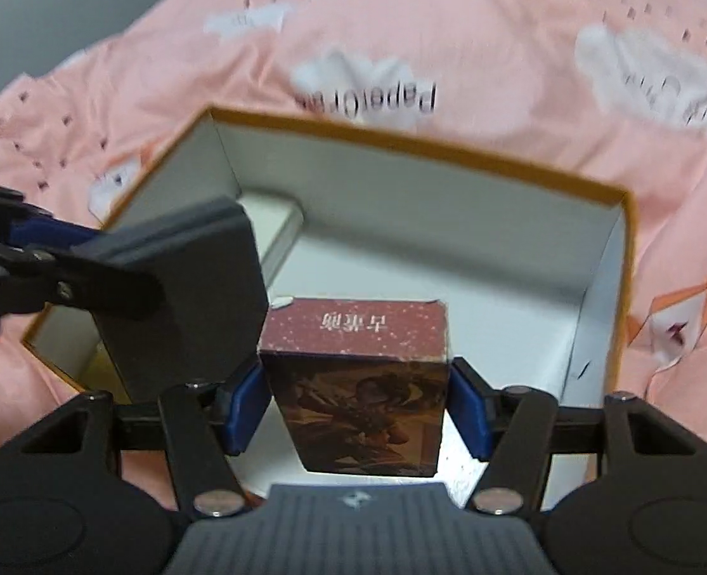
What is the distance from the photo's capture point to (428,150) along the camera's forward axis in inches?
10.84

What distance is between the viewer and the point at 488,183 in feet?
0.891

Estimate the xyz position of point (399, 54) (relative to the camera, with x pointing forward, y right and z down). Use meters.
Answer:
(0.406, 0.043, -0.216)

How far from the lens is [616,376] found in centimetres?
18.6

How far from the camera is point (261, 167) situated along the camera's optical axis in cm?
35.3

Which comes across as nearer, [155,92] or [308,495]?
[308,495]

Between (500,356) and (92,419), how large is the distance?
11.04 inches

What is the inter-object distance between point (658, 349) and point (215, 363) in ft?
0.907

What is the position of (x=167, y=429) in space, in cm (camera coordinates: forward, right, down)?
(7.9, -3.3, 2.6)

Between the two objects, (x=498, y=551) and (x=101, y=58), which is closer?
(x=498, y=551)

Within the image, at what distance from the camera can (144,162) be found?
0.442 metres

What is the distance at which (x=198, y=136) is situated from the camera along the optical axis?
0.322 metres

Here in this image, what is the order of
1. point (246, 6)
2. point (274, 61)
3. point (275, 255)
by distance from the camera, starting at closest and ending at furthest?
point (275, 255)
point (274, 61)
point (246, 6)

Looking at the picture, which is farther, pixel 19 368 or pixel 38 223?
pixel 19 368

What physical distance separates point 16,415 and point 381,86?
1.353 ft

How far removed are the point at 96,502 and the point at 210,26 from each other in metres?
0.668

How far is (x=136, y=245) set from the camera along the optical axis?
16.2 centimetres

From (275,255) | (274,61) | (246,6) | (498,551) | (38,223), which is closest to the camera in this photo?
(498,551)

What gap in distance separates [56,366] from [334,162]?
0.225 metres

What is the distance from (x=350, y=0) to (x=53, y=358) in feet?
1.476

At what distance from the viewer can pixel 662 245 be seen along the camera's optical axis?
291 mm

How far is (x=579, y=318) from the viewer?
311 millimetres

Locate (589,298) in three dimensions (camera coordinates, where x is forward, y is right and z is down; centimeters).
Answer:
(29.1, 15.6, 0.9)
